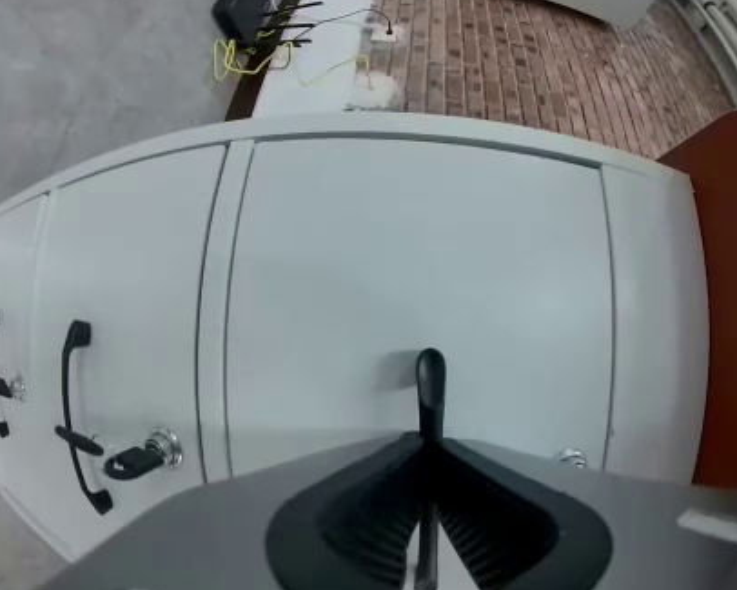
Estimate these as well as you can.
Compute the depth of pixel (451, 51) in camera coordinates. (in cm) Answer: 73.1
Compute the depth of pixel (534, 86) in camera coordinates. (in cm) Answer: 68.2
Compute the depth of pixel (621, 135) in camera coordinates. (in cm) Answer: 62.3
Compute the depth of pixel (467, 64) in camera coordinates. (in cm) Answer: 71.9
